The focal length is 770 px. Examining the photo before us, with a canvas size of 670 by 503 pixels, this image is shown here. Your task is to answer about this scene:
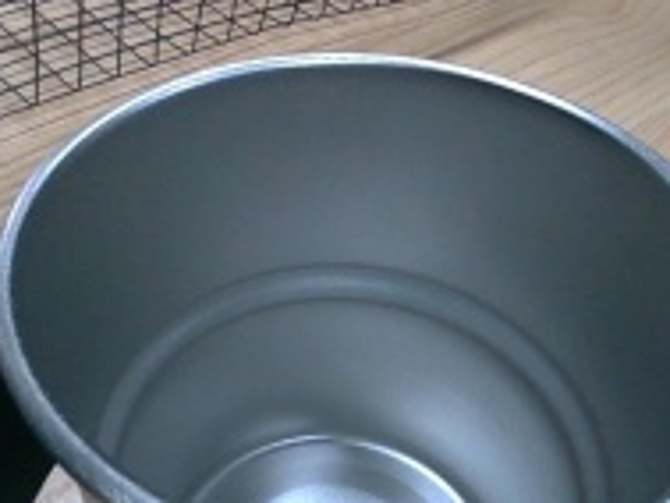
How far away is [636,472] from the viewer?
0.089 meters

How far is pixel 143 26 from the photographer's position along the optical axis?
260mm

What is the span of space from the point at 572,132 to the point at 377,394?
0.052m

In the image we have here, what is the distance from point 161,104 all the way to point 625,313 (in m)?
0.063

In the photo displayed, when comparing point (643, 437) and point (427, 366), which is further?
point (427, 366)

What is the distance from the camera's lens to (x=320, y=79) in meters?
0.104

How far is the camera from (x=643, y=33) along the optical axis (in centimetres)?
31.6

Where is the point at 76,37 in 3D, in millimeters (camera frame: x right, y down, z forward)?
(-83, -69, 248)

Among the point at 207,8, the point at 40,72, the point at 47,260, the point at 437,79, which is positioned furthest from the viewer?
the point at 207,8

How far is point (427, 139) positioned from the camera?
108 mm

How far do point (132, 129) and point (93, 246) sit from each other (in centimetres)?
1.5

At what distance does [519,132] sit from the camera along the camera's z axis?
0.103 metres

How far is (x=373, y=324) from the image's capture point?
121mm

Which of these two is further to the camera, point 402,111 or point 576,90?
point 576,90

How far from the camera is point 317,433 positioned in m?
0.128

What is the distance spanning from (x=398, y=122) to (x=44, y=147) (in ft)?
0.447

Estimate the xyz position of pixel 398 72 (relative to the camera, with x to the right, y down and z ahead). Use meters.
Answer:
(0.008, -0.024, 0.105)

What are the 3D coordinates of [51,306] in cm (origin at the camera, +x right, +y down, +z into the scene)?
(-3.1, 0.6, 8.4)

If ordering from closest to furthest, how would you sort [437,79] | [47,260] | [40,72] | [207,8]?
[47,260] < [437,79] < [40,72] < [207,8]

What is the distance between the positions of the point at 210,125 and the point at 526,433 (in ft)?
0.203

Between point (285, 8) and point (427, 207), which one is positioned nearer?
point (427, 207)

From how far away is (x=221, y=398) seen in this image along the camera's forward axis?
4.66 inches

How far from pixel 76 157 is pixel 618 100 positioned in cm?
23.2
